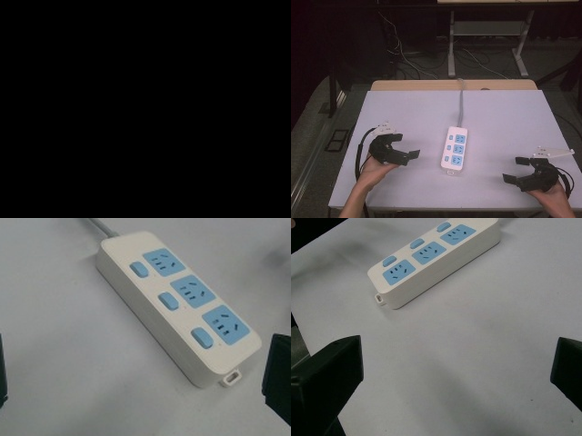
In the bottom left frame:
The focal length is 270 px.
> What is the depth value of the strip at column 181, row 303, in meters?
About 0.232m
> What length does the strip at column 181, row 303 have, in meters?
About 0.167m
